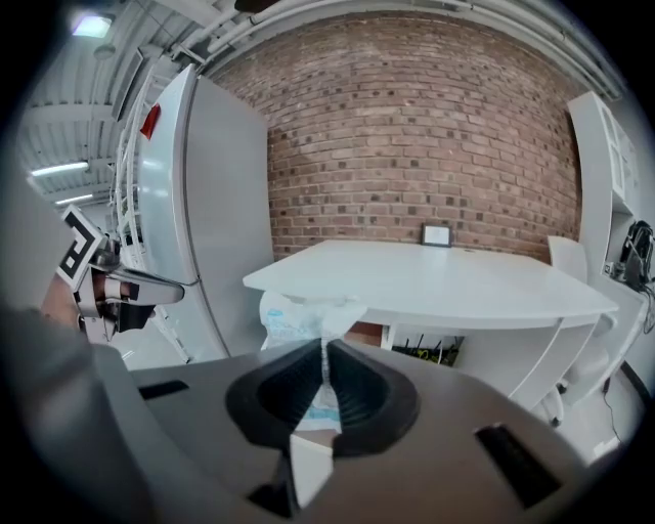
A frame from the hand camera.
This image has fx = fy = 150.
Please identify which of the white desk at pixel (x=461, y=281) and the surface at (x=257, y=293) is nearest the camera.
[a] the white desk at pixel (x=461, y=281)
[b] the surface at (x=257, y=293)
a
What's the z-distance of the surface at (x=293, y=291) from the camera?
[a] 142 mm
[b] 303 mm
b
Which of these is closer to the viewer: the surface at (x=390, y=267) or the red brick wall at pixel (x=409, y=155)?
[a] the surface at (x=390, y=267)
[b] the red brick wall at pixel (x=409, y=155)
a
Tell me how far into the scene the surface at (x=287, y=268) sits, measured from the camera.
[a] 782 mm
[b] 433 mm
b
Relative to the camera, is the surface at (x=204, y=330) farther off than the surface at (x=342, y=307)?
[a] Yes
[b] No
a
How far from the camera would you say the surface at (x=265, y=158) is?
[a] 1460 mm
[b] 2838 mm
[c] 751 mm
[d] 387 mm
c
